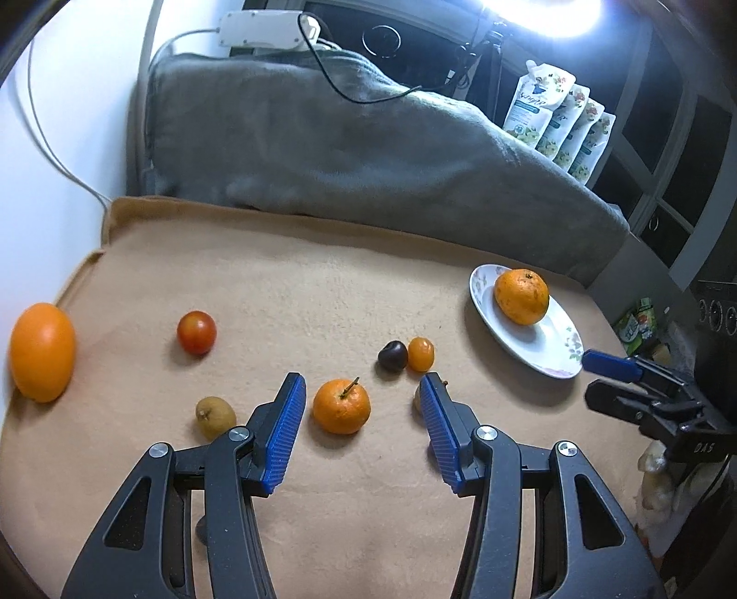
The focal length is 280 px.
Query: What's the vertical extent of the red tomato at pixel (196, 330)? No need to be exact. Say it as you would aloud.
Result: twenty-three millimetres
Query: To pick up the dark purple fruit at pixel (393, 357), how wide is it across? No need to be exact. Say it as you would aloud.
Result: twenty-four millimetres
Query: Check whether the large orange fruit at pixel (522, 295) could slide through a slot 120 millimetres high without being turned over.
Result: yes
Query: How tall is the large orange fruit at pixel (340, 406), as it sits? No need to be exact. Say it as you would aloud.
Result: twenty-seven millimetres
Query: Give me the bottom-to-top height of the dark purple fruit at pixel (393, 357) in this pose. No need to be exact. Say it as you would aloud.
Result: sixteen millimetres
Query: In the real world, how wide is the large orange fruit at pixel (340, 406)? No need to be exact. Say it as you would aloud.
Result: thirty-six millimetres
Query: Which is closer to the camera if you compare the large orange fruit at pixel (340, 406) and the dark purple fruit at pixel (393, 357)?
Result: the large orange fruit
